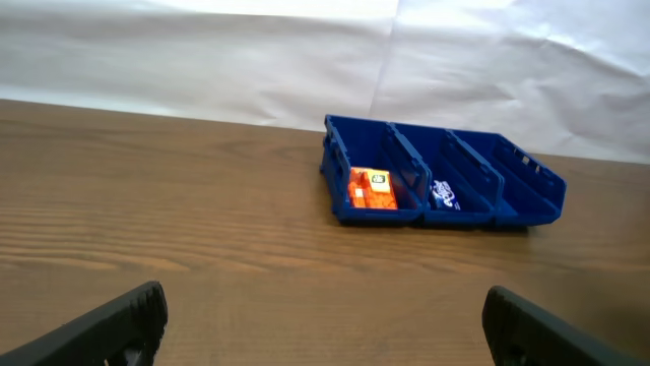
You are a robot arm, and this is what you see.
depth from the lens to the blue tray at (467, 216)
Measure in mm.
402
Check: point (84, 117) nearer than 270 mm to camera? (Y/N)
N
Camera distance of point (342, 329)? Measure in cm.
27.8
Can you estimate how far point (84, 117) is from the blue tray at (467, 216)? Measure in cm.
58.0
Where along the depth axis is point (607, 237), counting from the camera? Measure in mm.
475
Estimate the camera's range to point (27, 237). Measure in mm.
302
